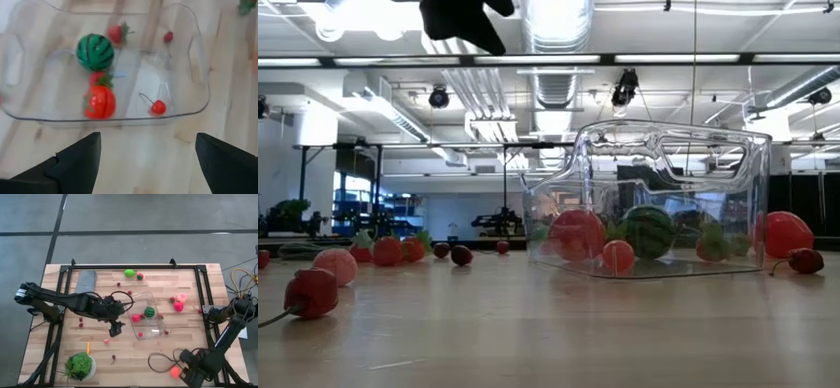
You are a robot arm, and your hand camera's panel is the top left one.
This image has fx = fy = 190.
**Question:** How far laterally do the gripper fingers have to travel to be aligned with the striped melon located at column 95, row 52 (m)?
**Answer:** Something like 0.068 m left.

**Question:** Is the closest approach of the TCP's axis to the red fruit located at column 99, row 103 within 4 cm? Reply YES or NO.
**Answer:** NO

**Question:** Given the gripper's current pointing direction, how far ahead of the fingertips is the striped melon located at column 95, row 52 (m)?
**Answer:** About 0.208 m along the axis.

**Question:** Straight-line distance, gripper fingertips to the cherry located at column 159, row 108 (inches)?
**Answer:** Approximately 8.4 in.

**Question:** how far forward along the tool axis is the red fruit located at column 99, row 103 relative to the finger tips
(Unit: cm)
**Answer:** The red fruit located at column 99, row 103 is 16.5 cm ahead.

